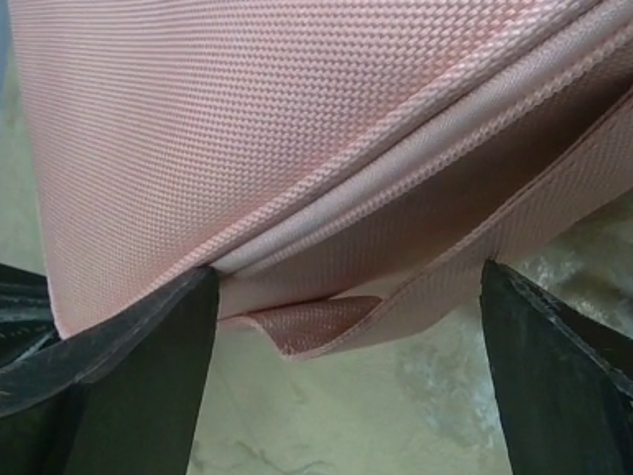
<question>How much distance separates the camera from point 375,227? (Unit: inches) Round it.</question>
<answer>Approx. 5 inches.</answer>
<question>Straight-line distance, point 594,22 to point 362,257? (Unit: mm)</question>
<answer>Approx. 72 millimetres.</answer>
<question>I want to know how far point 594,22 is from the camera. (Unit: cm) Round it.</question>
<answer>Approx. 8 centimetres.</answer>
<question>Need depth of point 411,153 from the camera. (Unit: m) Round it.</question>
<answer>Approx. 0.10 metres.</answer>
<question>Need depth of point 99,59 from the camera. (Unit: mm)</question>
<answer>Approx. 171 millimetres.</answer>
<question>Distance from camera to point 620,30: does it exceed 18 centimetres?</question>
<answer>No.</answer>
